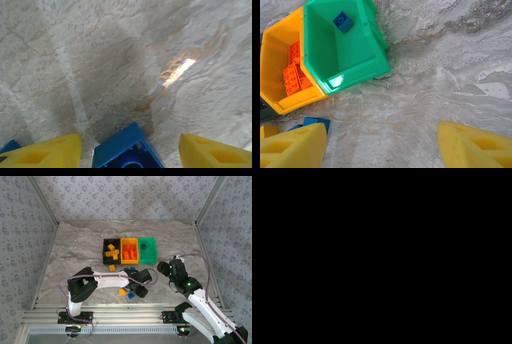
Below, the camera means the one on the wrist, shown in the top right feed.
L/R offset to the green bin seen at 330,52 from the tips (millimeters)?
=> left by 97
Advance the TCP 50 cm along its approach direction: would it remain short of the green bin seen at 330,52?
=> no
